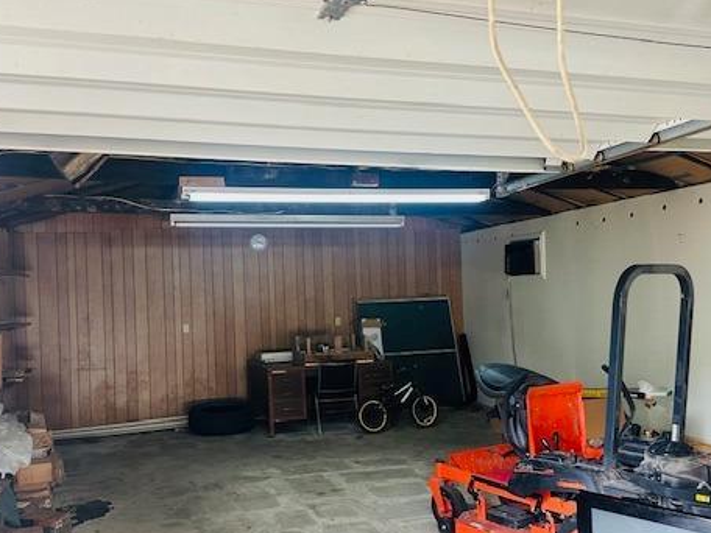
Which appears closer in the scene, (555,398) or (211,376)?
(555,398)

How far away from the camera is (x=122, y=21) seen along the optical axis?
52.2 inches

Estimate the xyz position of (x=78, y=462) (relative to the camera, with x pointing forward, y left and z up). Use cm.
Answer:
(558, 261, -184)

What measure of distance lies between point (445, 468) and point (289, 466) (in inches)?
75.9

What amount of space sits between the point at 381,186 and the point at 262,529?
2.42m

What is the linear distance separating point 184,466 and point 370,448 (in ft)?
5.81

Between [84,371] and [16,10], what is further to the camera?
[84,371]

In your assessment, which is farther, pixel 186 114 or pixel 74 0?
pixel 186 114

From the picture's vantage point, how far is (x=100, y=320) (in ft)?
22.7

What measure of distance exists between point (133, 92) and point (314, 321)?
612 centimetres

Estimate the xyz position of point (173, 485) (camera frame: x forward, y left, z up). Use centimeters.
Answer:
(484, 148, -178)

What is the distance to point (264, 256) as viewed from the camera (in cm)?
764

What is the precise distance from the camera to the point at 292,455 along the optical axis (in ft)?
18.7

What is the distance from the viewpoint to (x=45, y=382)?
6659 mm

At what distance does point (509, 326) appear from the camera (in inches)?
293

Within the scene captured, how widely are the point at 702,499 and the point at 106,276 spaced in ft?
20.5

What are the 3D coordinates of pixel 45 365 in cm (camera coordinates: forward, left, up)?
(667, 347, -111)

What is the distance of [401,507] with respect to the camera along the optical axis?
4.22 m

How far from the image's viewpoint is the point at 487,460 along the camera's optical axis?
3.88 meters

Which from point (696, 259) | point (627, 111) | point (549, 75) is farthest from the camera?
point (696, 259)

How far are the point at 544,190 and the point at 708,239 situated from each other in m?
1.26

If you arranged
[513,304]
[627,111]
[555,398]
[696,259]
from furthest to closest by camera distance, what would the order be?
[513,304] → [696,259] → [555,398] → [627,111]

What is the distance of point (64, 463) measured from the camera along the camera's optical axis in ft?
18.1
